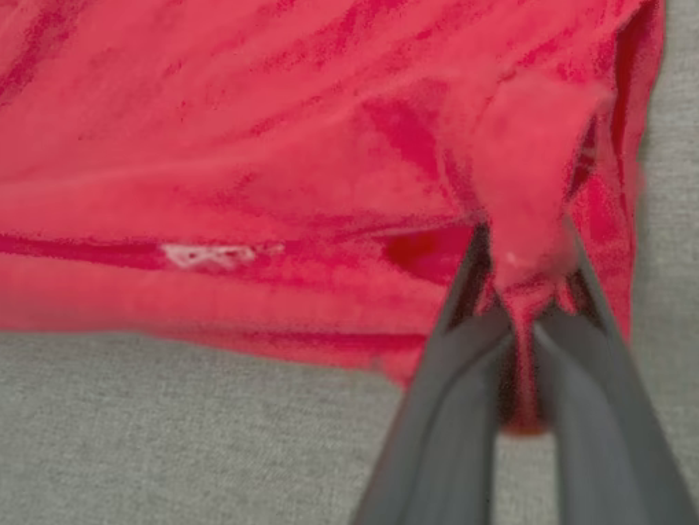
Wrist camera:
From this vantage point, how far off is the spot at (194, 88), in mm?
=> 270 mm
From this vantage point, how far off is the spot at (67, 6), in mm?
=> 357 mm
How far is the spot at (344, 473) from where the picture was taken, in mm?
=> 182 mm
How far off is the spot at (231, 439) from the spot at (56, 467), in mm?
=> 65 mm
